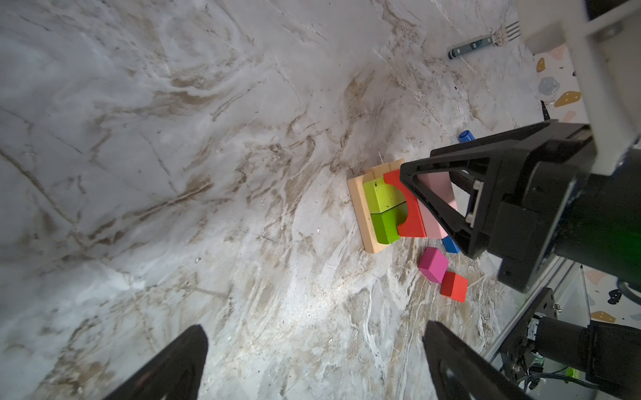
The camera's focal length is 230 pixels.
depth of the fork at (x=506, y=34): 40 cm.
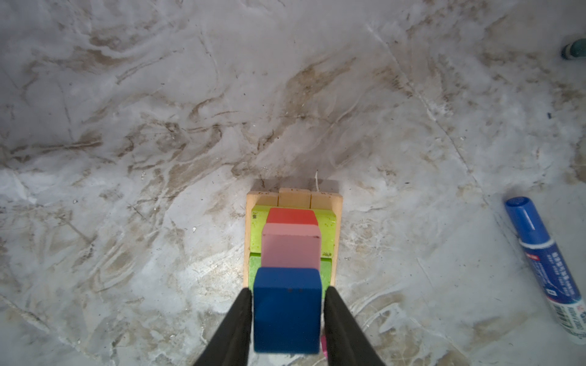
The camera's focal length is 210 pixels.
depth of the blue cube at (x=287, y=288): 9 cm.
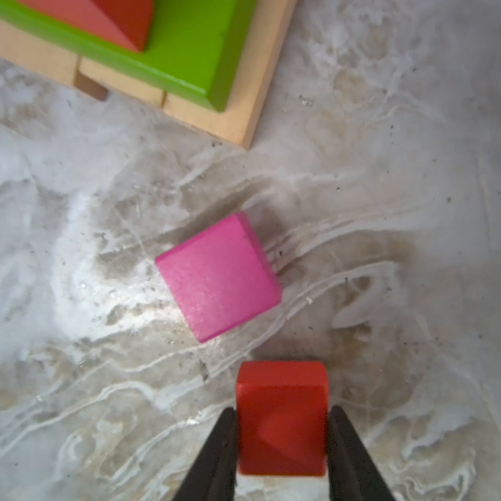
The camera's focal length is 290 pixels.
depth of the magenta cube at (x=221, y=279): 9 cm.
